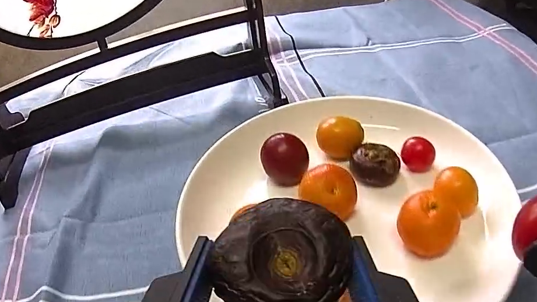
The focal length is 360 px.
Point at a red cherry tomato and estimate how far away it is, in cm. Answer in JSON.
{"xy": [418, 154], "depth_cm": 28.7}
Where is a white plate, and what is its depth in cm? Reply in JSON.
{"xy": [470, 280], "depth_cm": 21.0}
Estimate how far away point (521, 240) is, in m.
0.117
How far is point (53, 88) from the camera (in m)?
0.502
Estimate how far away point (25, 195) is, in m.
0.335
